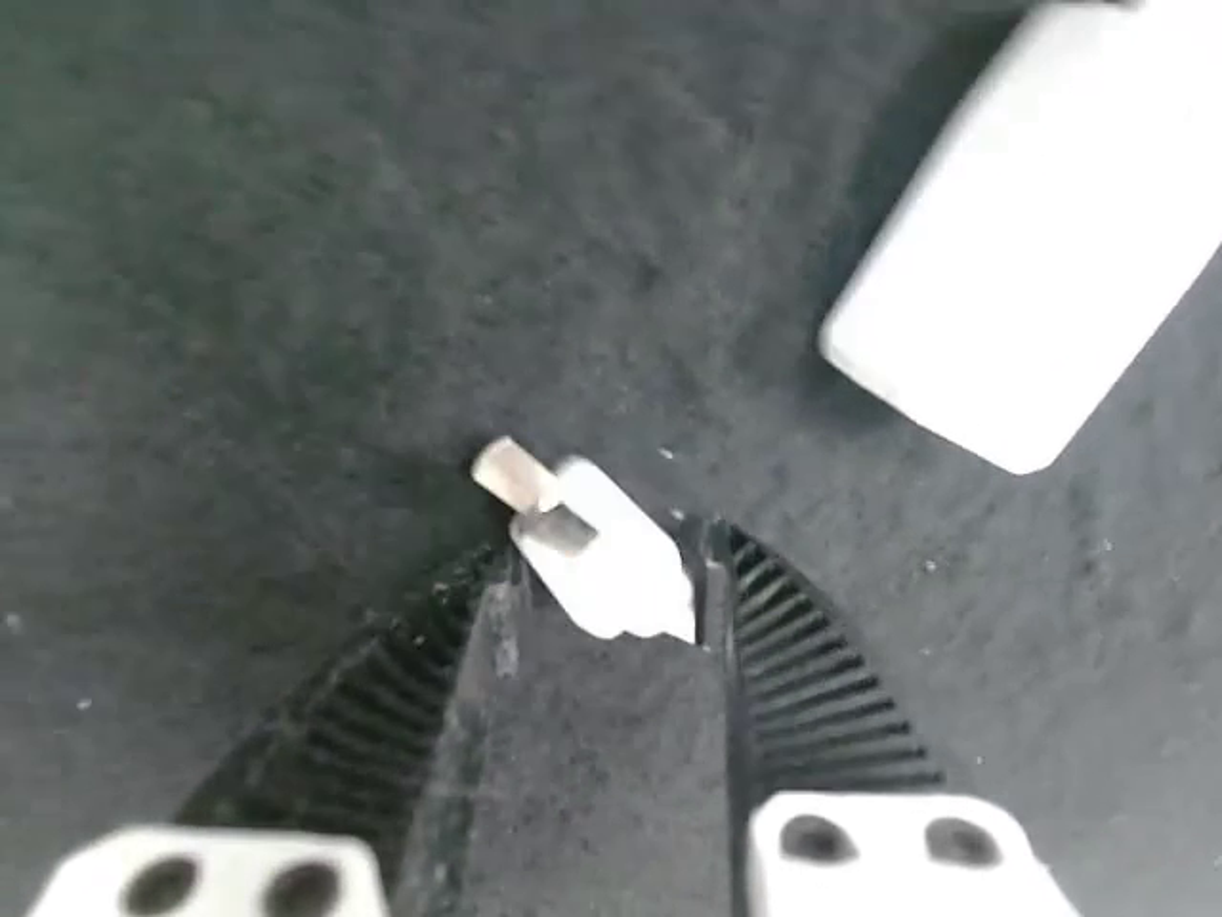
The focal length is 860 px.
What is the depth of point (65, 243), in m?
0.080
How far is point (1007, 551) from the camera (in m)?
0.160
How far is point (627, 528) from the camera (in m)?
0.116
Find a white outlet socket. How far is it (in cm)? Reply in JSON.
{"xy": [1020, 256], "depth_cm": 10.3}
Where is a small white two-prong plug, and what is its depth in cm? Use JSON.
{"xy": [606, 549], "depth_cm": 11.5}
